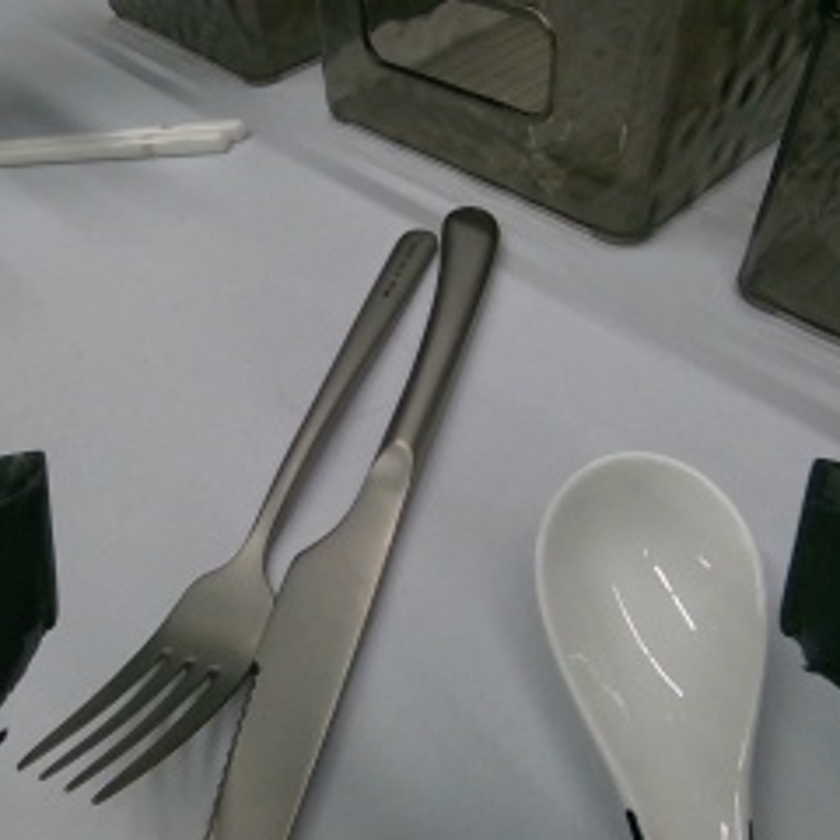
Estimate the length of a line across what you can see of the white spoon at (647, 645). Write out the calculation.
Physical span ≈ 3.7 cm
Edges: (551, 645), (764, 645)
Span in the image = 764 − 551 = 213 px
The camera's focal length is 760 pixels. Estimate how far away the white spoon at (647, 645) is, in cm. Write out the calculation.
Distance from the camera = focal length × physical span / span in the image = 760 × 3.7 / 213 = 13.2 cm
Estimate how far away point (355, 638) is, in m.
0.157
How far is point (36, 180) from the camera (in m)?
0.311
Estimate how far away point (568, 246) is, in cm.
23.7
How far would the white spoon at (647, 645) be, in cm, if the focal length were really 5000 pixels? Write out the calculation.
Distance from the camera = focal length × physical span / span in the image = 5000 × 3.7 / 213 = 86.9 cm
